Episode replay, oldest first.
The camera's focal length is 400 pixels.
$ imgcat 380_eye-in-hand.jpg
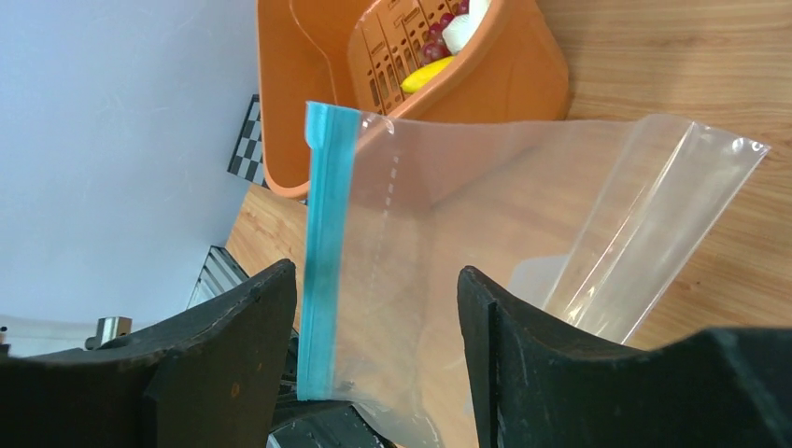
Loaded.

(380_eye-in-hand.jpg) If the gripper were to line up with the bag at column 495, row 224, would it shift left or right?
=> right
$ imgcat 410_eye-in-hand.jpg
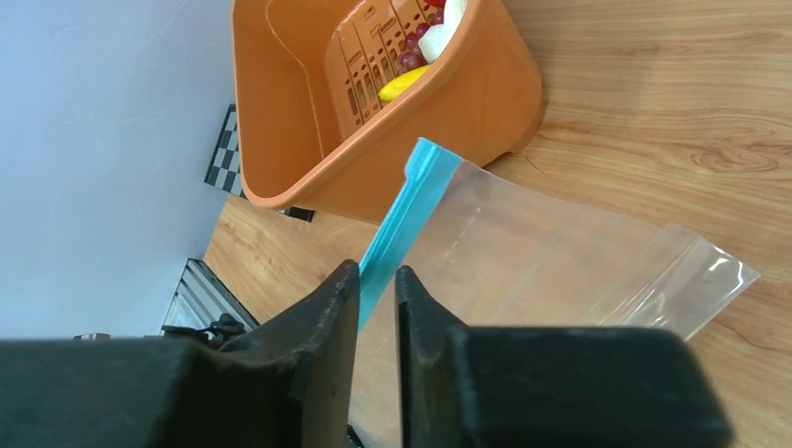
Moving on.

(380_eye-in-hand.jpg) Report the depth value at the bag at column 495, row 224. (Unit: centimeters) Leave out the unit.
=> 38.8
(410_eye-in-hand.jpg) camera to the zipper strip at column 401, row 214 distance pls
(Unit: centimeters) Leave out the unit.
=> 14.6
